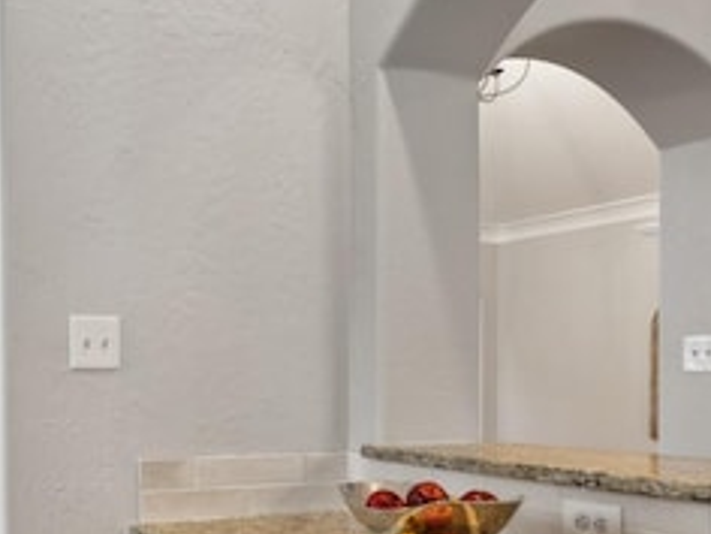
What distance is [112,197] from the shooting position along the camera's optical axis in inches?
79.4

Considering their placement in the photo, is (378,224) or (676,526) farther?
(378,224)

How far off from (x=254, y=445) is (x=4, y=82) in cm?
105

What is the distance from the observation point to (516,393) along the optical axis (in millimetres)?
7680

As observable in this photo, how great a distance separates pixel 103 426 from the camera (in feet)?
6.38

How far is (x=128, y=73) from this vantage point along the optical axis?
208 cm

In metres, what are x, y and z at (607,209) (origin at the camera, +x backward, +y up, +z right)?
(-7.07, 0.37, 1.67)

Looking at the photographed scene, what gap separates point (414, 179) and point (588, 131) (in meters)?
4.19

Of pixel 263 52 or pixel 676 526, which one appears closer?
pixel 676 526

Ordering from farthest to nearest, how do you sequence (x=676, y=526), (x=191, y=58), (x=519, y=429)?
(x=519, y=429) → (x=191, y=58) → (x=676, y=526)

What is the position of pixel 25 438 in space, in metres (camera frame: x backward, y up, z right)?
(-1.82, -0.38, -0.72)

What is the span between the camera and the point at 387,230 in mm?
2313

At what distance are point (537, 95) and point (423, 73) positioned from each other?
3734mm

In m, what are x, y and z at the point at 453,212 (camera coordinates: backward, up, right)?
(-2.43, 0.13, 0.22)

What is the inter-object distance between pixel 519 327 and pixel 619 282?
980 millimetres

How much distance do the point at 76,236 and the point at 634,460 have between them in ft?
4.21

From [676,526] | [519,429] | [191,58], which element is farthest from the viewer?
[519,429]

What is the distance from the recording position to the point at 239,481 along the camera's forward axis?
213 cm

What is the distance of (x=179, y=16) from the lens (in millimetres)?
2181

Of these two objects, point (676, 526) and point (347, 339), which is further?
point (347, 339)

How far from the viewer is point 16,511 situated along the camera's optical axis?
1788mm

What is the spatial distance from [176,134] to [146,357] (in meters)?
0.54

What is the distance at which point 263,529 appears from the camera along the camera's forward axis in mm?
1969
